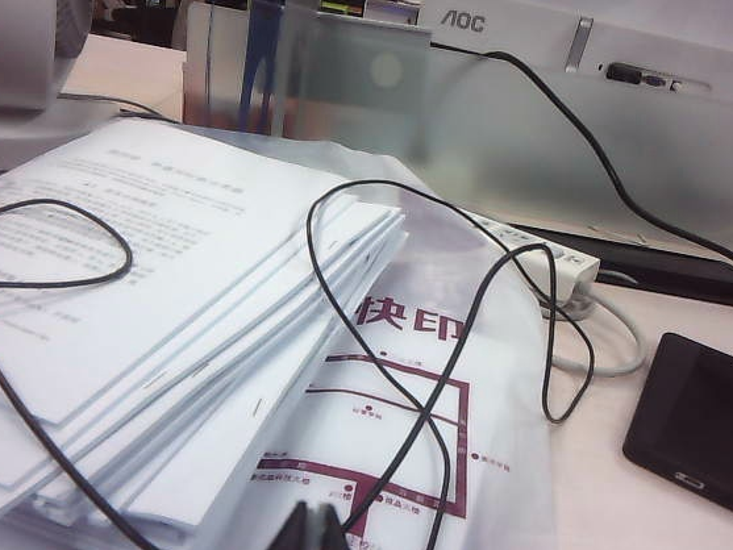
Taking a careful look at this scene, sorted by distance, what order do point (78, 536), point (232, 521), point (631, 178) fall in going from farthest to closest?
point (631, 178)
point (232, 521)
point (78, 536)

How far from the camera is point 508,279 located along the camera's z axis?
1.463ft

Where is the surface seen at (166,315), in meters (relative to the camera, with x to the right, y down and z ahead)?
(-0.092, 0.018, 0.275)

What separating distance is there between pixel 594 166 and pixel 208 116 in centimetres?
43.3

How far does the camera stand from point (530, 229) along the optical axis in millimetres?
667

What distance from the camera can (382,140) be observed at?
677mm

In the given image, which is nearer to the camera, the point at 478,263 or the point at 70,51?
the point at 478,263

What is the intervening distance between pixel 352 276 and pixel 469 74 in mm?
366

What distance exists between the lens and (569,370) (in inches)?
16.96

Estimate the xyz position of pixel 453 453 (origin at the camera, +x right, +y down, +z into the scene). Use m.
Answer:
(0.044, 0.090, 0.300)

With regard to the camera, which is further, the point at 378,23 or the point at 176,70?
the point at 176,70

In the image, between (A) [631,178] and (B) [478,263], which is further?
(A) [631,178]

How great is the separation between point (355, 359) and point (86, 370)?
0.15 m

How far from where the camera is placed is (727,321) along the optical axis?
54.5cm

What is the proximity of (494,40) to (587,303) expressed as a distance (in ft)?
1.52

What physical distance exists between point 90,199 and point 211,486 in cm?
22.0

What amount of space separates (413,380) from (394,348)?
30mm

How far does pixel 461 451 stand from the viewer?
30.3 centimetres

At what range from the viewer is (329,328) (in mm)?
323

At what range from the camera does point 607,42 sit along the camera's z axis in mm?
769

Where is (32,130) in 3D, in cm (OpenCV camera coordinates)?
(-29.8, -12.8, 53.8)

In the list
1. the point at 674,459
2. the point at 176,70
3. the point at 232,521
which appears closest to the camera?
the point at 232,521

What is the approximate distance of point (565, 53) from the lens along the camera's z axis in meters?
0.80
